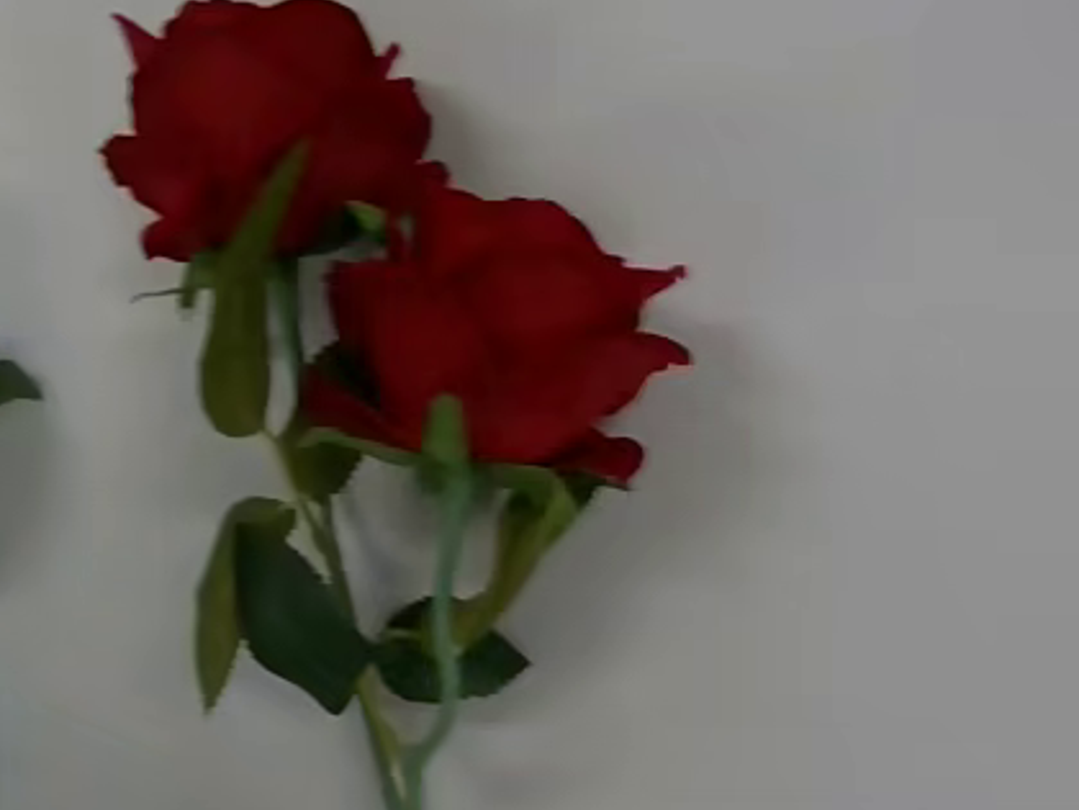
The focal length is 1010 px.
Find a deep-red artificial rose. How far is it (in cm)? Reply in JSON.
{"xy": [217, 104], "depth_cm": 24.3}
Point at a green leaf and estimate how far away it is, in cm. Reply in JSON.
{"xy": [289, 618], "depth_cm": 25.8}
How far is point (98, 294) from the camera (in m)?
0.330
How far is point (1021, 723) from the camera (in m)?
0.255
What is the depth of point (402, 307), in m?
0.227
